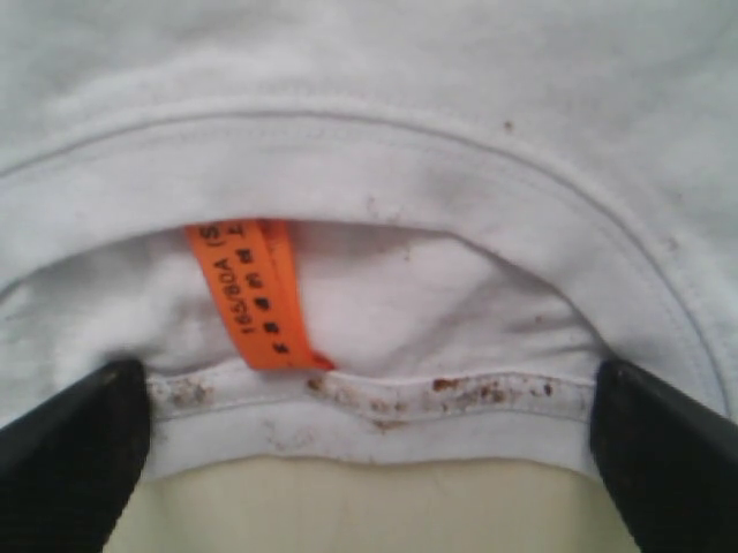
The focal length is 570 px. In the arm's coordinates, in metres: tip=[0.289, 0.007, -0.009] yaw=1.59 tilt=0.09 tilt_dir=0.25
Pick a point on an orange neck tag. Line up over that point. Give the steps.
Orange neck tag: at (260, 295)
Where the gripper would land: (374, 402)
Offset right in the picture ≈ -0.021 m
Offset up in the picture ≈ 0.026 m
Picture right, in the arm's axes = (cos(yaw), sin(yaw)) = (cos(1.59), sin(1.59)) = (-0.019, 1.000)
Picture up, in the arm's axes = (-sin(yaw), cos(yaw)) = (-1.000, -0.019)
Move = offset right * picture right + offset up * picture up = -0.021 * (-0.019, 1.000) + 0.026 * (-1.000, -0.019) = (-0.026, -0.021) m
Goal = tip + move = (0.289, 0.007) + (-0.026, -0.021) = (0.263, -0.014) m
Distance to move = sqrt((-0.026)^2 + (-0.021)^2) = 0.033 m
Lined up before the move (within 0.02 m)? 0.033 >= 0.02, so no
